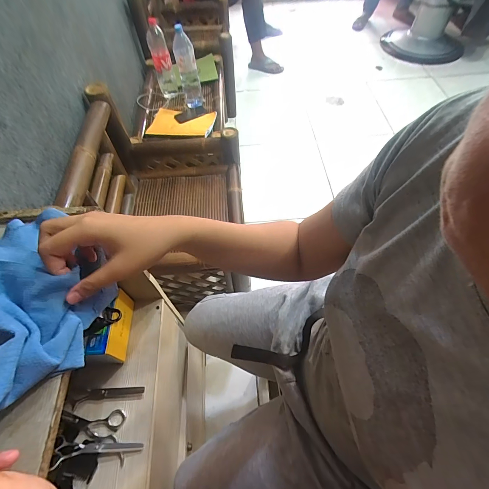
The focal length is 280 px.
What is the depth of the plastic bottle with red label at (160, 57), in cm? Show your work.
Opposite edges: (149, 16), (172, 97)
Actual span ≈ 39.3 cm
Span in pixels = sqrt((172 - 149)^2 + (97 - 16)^2) = 84 px
Distance = focal length * actual span / span in pixels = 280 * 39.3 / 84 = 131.0 cm
